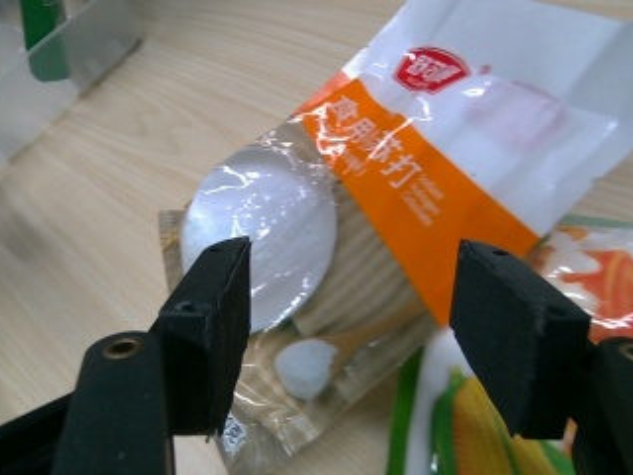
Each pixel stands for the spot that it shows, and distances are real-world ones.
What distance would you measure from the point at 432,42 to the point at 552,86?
0.07 metres

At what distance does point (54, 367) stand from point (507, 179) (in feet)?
0.75

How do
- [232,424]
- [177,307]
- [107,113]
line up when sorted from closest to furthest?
[177,307]
[232,424]
[107,113]

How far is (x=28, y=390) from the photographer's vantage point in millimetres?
214

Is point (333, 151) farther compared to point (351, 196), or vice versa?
point (333, 151)

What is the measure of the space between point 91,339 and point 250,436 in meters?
0.12

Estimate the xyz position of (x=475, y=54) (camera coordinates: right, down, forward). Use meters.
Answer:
(0.064, -0.074, 0.174)

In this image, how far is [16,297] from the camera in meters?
0.25

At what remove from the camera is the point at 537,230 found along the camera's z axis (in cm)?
11.9

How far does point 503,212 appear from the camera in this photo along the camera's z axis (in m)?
0.13

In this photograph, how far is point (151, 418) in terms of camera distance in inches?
2.05

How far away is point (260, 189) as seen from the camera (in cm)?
18.9

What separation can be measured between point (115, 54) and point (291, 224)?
282 millimetres

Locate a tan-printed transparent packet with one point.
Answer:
(327, 365)

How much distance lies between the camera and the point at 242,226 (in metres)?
0.18

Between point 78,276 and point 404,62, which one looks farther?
point 78,276

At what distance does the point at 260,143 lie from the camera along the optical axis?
0.659 feet

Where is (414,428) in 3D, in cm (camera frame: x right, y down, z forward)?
(2.9, 5.7, 12.8)
